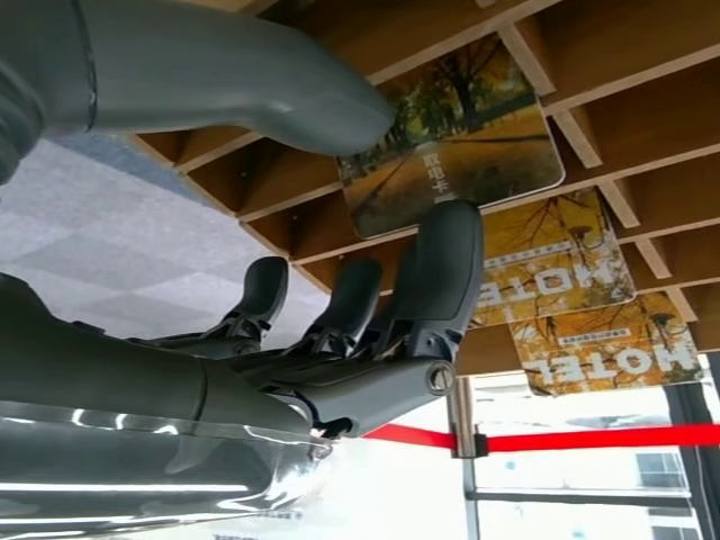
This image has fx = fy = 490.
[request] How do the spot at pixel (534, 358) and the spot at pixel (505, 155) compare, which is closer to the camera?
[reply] The spot at pixel (505, 155)
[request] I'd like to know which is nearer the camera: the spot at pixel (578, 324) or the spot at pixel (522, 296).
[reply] The spot at pixel (522, 296)
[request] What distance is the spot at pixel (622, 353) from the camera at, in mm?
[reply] About 170 millimeters
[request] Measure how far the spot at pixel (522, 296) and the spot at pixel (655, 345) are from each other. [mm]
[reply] About 55 millimeters
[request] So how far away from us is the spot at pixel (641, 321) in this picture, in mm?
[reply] About 167 millimeters
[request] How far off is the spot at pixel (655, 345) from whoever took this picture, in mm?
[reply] About 165 millimeters
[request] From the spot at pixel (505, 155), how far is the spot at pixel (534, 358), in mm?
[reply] About 97 millimeters
